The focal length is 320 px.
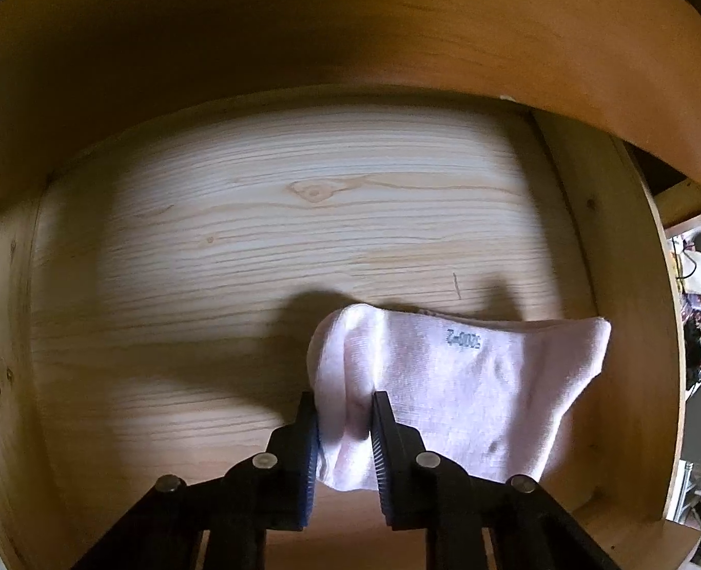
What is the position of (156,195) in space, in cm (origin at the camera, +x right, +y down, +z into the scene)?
(-10.5, -5.2, 14.4)

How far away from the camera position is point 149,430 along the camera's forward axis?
12.1 cm

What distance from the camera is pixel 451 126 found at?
0.573 feet

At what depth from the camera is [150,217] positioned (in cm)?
14.2

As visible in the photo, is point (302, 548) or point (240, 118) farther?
point (240, 118)

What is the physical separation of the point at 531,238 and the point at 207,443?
0.210 metres

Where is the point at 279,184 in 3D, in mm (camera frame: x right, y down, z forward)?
(-35, -52, 153)

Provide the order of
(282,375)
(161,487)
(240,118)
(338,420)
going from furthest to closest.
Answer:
(240,118) → (282,375) → (338,420) → (161,487)

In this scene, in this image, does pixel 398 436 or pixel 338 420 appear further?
pixel 338 420

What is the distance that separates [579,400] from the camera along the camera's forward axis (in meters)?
0.148

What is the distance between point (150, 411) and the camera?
0.123 m

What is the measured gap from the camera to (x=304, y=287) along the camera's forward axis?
145 millimetres

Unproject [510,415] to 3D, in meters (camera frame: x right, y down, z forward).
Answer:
(0.072, 0.056, 0.119)

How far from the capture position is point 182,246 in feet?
0.464

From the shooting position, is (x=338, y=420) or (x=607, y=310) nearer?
(x=338, y=420)

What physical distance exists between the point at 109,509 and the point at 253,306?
0.503ft

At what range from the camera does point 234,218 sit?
5.79 inches

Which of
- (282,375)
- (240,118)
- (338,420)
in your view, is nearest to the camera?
(338,420)

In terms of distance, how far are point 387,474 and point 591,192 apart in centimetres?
19.0

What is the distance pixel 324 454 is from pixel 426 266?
10.0 centimetres

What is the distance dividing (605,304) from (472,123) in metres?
0.141

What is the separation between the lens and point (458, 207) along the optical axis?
0.537 ft

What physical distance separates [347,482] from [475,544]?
8.1 centimetres
